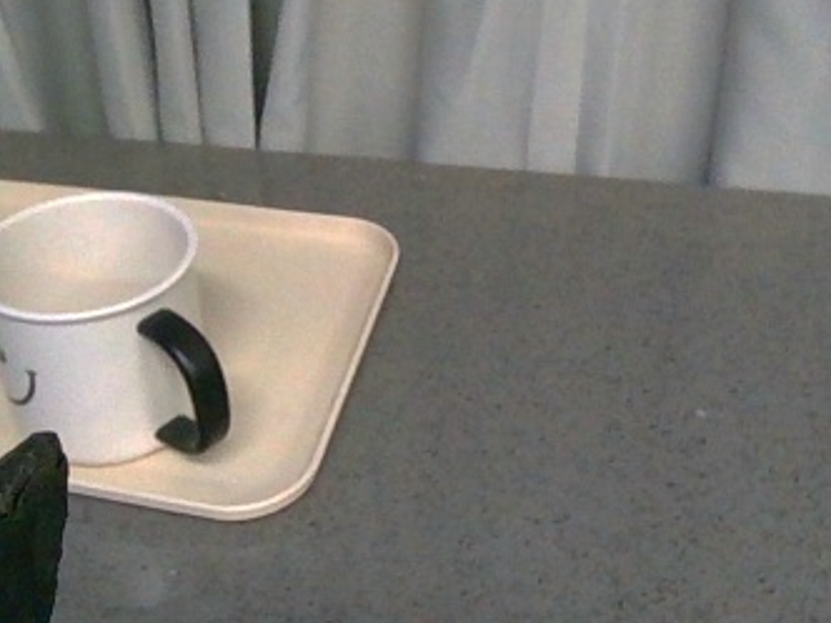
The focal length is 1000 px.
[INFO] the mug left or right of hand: Left
